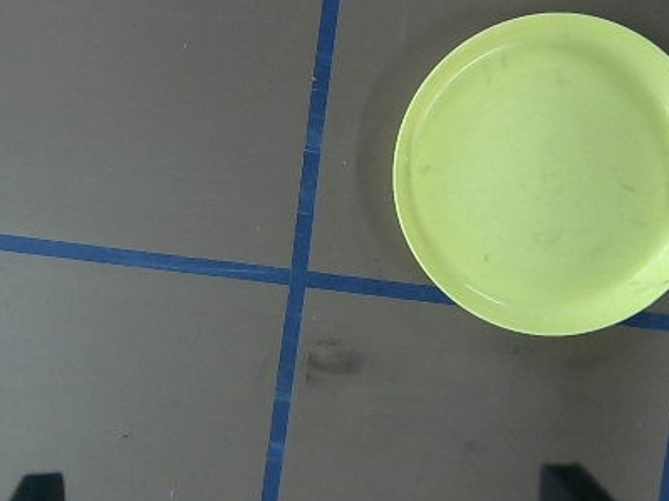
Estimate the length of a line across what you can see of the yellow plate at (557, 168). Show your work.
Actual size ≈ 18.4 cm
Edge pixels: (443, 61), (668, 287)
Size in pixels = √((668 - 443)² + (287 - 61)²) = 319 px
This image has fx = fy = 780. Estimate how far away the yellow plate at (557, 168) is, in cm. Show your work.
Distance = focal length × actual size / size in pixels = 780 × 18.4 / 319 = 45.0 cm
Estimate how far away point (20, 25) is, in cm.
46.6
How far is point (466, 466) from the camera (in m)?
0.469
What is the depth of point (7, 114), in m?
0.468
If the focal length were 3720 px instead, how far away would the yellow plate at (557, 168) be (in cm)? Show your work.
Distance = focal length × actual size / size in pixels = 3720 × 18.4 / 319 = 214.6 cm
